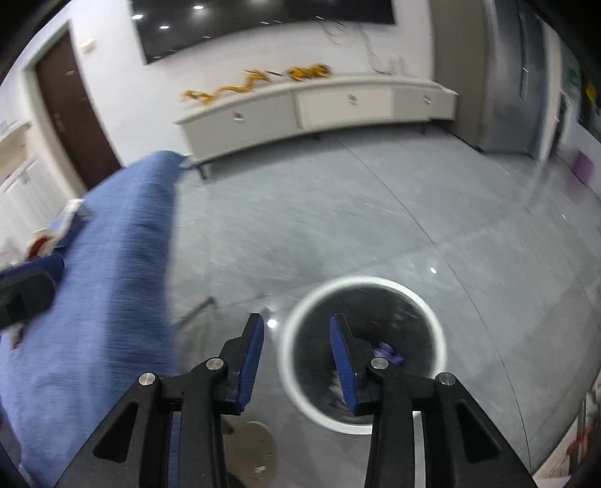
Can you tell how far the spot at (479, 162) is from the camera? 104.9 cm
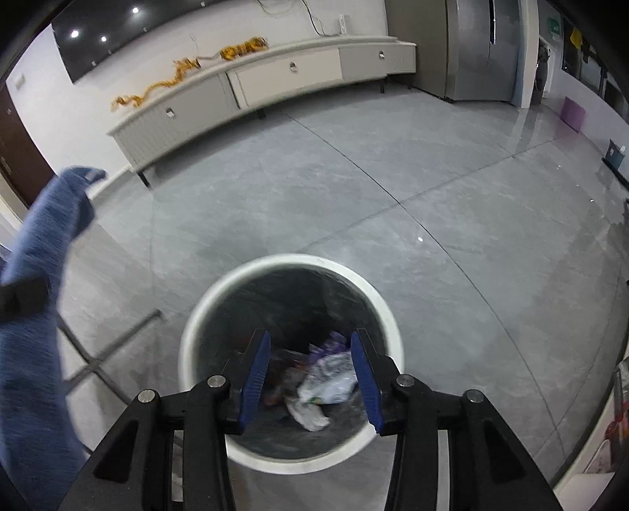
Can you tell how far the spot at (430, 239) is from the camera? 59.6 cm
